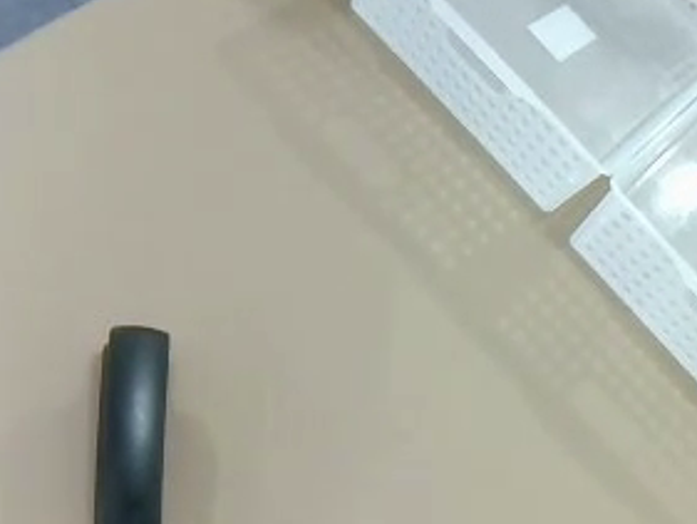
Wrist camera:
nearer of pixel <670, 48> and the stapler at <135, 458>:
The stapler at <135, 458>.
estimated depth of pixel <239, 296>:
48 cm.
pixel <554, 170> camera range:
53 cm.
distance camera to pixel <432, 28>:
53 cm.
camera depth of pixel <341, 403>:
47 cm.
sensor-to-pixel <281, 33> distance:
56 cm.
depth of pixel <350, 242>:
52 cm.
